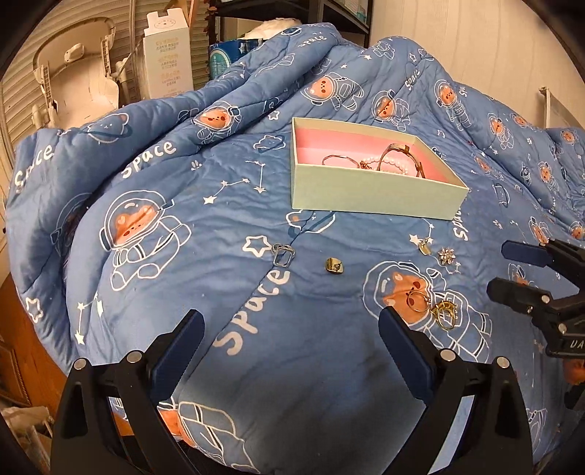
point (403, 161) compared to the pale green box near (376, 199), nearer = the pale green box near (376, 199)
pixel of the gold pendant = (424, 247)
